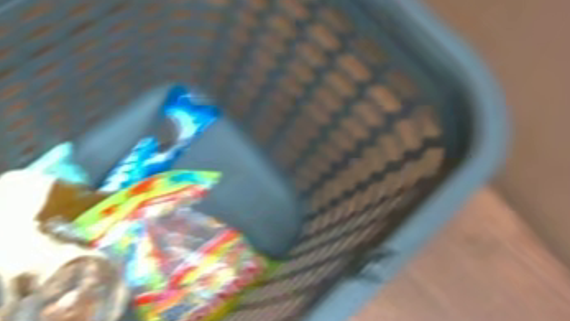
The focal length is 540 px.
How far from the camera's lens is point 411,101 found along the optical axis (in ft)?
1.373

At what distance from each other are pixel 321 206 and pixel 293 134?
77 millimetres

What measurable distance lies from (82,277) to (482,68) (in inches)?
13.89

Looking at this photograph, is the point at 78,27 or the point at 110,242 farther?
the point at 110,242

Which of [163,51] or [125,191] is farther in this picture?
[163,51]

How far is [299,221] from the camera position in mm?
570

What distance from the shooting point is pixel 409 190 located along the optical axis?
39.5 cm

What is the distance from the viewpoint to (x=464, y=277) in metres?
0.650

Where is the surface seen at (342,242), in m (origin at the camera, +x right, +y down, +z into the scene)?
(0.039, 0.059, 0.392)

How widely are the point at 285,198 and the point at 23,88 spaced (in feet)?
0.956

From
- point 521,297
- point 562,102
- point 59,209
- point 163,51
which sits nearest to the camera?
point 59,209

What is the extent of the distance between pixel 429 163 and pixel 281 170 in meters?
0.208

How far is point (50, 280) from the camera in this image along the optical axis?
0.420 metres

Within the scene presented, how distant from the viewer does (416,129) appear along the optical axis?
1.384ft

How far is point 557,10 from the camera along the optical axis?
0.578m

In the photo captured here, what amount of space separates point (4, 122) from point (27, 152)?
0.061 m

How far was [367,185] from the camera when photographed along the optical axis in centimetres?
47.2

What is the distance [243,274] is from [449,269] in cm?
26.9

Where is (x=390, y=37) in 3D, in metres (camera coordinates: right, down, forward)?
(0.073, -0.088, 0.408)

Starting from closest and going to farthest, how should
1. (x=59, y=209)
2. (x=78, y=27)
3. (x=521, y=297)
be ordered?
(x=78, y=27)
(x=59, y=209)
(x=521, y=297)

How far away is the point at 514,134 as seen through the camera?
675 millimetres

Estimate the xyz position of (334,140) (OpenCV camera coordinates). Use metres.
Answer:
(0.042, -0.017, 0.501)
